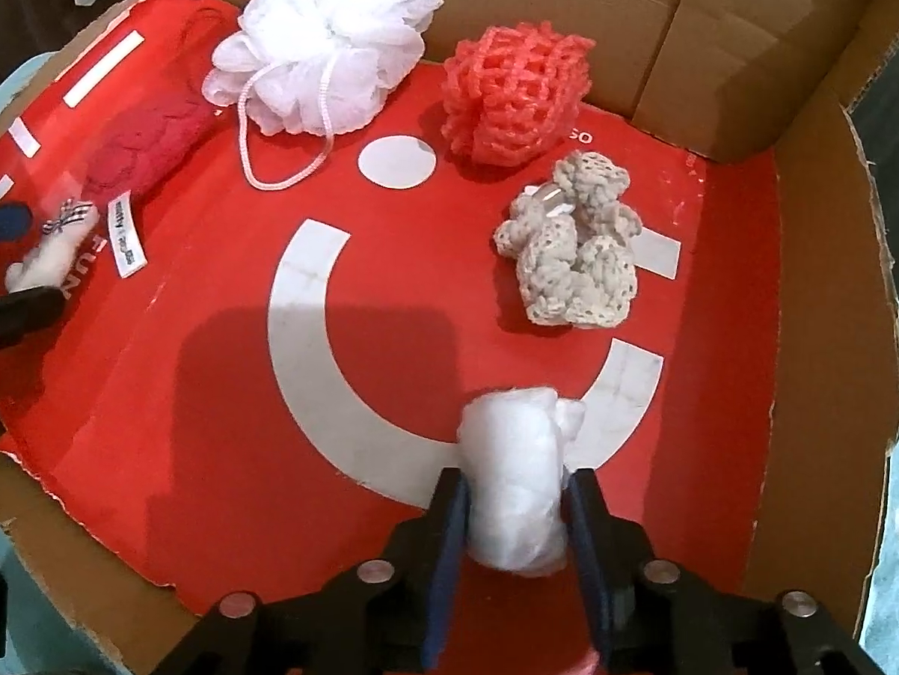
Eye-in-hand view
1. Measured from the cardboard box near (740, 22), is the white cotton wad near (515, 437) up or down in the camera frame?
Down.
2. Given the location of the cardboard box near (740, 22), what camera-frame translation (left/right, up/down, forward/back) would bring the red knitted ball near (515, 86) to it? Report lengths in mm.
Right by 89 millimetres / up by 49 millimetres / forward by 3 millimetres.
3. Someone wants to drag the cardboard box near (740, 22) to the white cotton wad. Do they drag it right or left in the picture?
Left.
4. For grasp planning: is the width of the white cotton wad less than 11 millimetres? Write 1 for yes and 0 for no.
0
